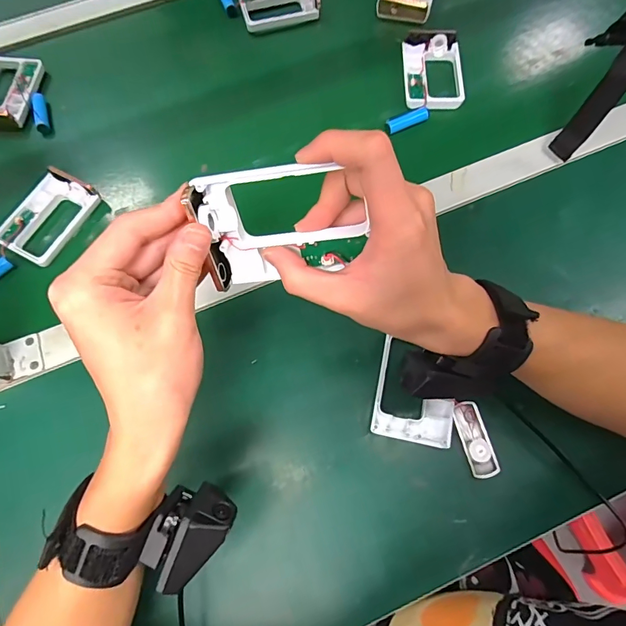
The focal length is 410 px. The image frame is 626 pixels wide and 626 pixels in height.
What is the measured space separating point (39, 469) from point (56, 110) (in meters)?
0.416

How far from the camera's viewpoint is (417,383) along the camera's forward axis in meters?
0.289

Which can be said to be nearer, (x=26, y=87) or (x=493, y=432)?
(x=493, y=432)

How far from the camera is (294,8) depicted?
0.545m

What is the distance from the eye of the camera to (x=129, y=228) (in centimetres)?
20.1

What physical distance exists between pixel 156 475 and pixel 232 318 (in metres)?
0.184

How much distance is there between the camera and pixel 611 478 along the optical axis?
37.4 centimetres

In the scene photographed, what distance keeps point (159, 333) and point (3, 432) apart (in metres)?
0.290

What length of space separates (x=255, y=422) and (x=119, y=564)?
0.168 metres

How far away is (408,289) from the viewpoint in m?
0.218

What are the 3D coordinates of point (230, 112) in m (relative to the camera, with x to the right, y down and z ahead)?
(-0.100, -0.242, 0.499)

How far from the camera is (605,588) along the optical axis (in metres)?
0.935

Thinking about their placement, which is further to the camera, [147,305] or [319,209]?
[319,209]

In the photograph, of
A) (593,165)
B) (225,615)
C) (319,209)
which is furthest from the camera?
(593,165)

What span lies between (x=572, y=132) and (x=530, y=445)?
0.310 m

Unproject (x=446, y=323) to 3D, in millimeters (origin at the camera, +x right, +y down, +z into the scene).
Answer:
(78, 6, 243)

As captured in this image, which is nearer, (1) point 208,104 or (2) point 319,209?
(2) point 319,209

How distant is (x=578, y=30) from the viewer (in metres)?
0.527

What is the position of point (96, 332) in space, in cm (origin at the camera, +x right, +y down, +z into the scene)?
(-10.0, 0.9, 19.2)

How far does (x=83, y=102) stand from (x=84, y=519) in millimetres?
496

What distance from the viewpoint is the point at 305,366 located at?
1.264ft

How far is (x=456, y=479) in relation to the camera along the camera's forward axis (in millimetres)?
345

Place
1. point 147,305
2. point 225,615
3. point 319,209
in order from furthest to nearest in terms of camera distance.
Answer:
point 225,615 → point 319,209 → point 147,305
